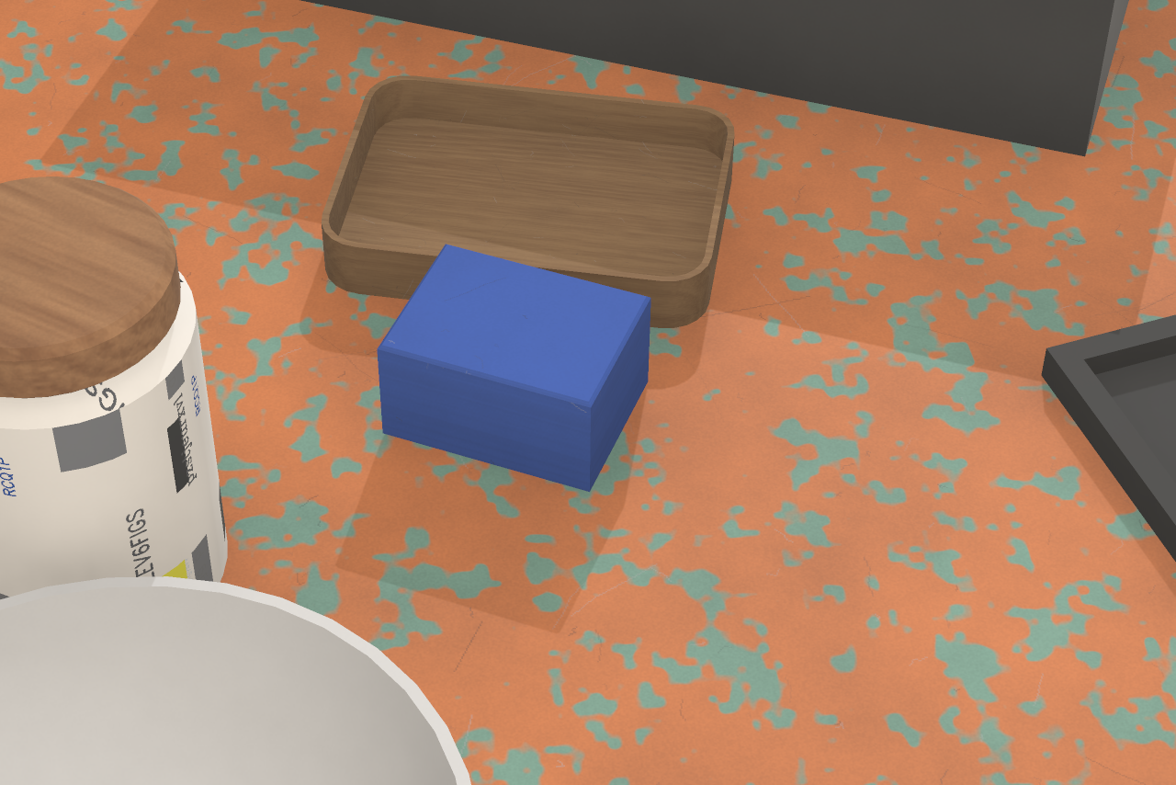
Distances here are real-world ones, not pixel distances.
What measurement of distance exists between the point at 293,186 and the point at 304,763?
0.229 meters

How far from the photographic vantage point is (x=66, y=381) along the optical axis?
0.543 m

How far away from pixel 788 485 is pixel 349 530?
115 millimetres

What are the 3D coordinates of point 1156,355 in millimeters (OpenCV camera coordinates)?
(156, -10, 686)

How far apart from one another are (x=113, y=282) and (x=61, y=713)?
0.102m

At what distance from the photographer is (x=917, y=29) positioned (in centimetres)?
74.3

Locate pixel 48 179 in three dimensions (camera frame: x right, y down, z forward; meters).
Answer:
(-0.125, -0.049, 0.577)

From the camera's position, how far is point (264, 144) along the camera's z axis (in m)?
0.756

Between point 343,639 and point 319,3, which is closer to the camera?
point 343,639

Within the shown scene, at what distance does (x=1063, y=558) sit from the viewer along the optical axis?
63.7cm

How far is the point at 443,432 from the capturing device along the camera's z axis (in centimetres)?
65.7

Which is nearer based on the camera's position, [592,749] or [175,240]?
[592,749]

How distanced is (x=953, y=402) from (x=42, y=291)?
0.256m

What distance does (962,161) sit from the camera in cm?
75.3

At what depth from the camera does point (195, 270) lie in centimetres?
71.4

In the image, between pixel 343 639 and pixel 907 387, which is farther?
pixel 907 387

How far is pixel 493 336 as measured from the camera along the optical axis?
2.123 ft
